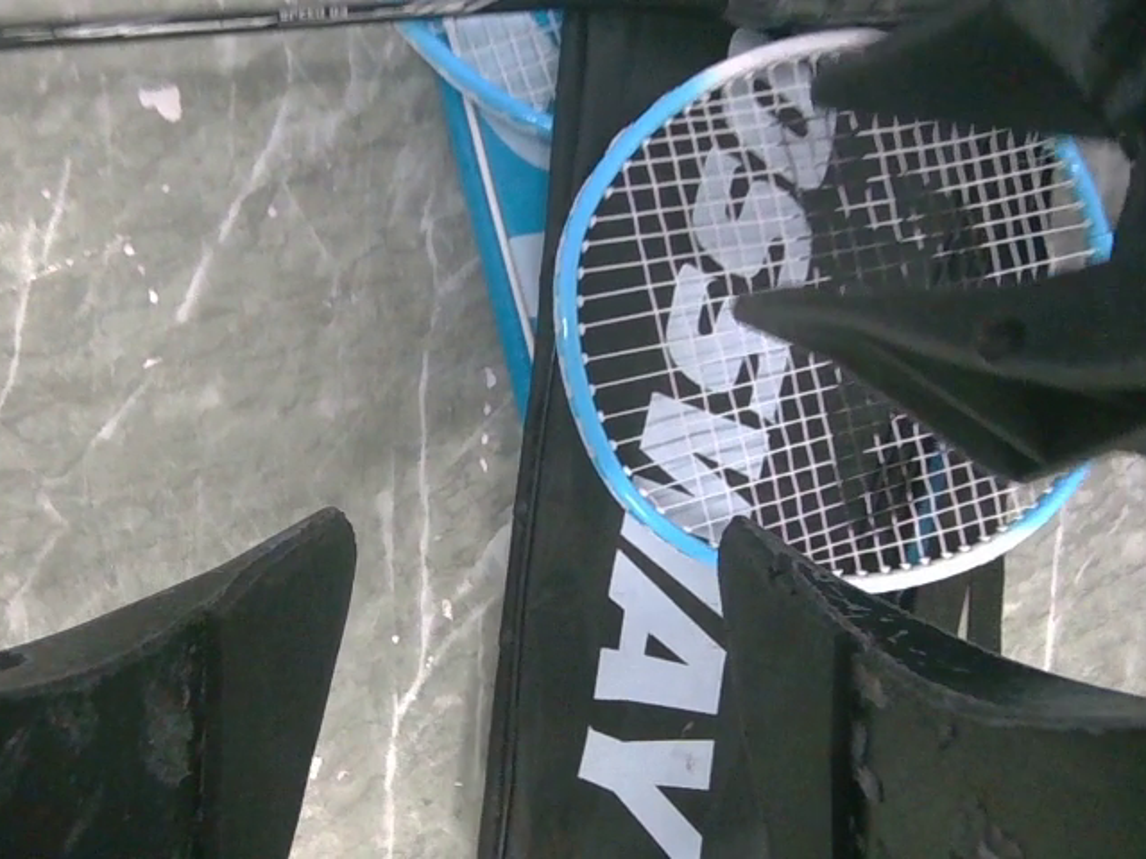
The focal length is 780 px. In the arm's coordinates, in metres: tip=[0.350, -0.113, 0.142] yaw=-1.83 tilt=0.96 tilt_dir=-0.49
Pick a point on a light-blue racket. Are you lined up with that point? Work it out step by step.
Light-blue racket: pixel (754, 192)
Where the gripper would land if it went straight down: (438, 497)
Error right in the image ≈ 0.105 m
Error up in the image ≈ 0.108 m
Image right, in the arm's axes = (cos(yaw), sin(yaw)) = (cos(-1.83), sin(-1.83)) = (-0.256, -0.967)
Image up, in the arm's axes = (-sin(yaw), cos(yaw)) = (0.967, -0.256)
Move = error right * image right + error up * image up = 0.105 * (-0.256, -0.967) + 0.108 * (0.967, -0.256) = (0.078, -0.129) m
Goal = tip + move = (0.350, -0.113) + (0.078, -0.129) = (0.428, -0.242) m
Distance to move = sqrt(0.078^2 + (-0.129)^2) = 0.151 m
Lined up (within 0.02 m)? 0.151 >= 0.02, so no
